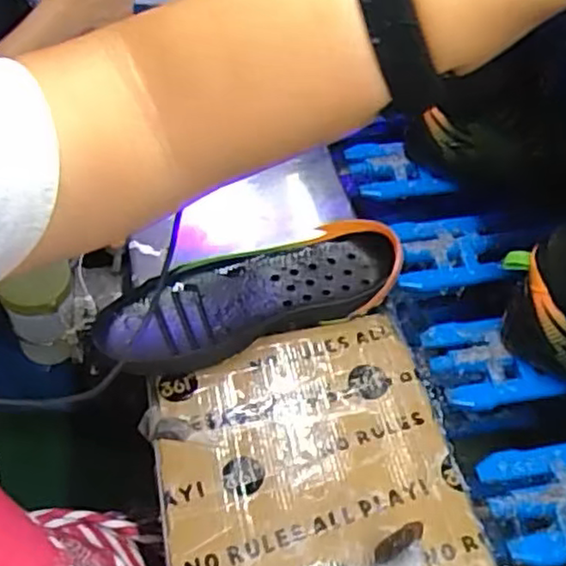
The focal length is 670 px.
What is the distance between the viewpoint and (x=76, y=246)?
1.000 ft

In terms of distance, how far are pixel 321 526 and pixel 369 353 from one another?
161 mm

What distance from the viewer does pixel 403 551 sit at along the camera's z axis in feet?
1.472

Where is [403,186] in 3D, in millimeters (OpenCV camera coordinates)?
(140, -112, 796)

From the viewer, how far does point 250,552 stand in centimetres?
49.1

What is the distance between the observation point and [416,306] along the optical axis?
3.042 ft

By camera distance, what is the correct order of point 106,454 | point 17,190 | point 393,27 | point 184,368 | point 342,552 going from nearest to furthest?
point 17,190 → point 393,27 → point 342,552 → point 184,368 → point 106,454

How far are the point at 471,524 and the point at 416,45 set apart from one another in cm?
37.2

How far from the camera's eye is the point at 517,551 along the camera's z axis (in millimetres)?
541

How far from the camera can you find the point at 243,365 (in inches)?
23.09

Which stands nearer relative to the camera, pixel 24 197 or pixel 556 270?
pixel 24 197

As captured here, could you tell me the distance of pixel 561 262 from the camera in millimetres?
579

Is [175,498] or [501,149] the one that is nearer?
[175,498]

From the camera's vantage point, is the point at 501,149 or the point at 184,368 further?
the point at 501,149

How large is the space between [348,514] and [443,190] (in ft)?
1.427

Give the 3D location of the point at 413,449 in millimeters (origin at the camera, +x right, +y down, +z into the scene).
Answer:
(105, 134, 544)

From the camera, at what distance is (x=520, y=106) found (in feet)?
2.330

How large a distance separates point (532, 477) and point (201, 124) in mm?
444

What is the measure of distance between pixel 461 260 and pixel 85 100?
53.4 centimetres

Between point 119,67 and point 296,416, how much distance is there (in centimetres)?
35.8

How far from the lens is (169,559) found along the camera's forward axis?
485mm

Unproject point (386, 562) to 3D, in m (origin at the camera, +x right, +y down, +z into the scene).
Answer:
(0.070, 0.188, 0.452)

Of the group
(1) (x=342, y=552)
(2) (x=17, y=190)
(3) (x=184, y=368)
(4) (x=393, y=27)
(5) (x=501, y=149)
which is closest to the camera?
(2) (x=17, y=190)
